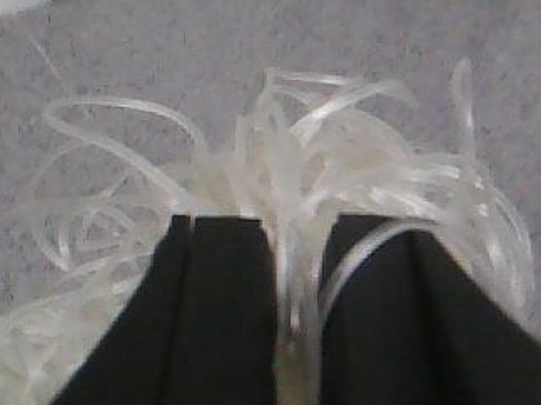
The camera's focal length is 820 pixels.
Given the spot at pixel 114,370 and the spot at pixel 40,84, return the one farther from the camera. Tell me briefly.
the spot at pixel 40,84
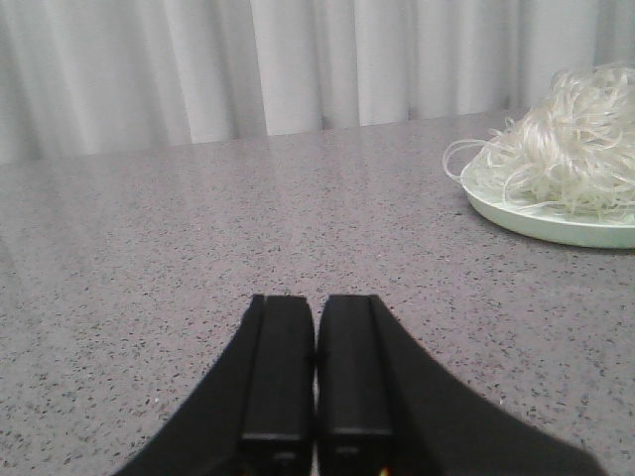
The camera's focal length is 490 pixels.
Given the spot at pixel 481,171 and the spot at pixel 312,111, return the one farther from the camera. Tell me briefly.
the spot at pixel 312,111
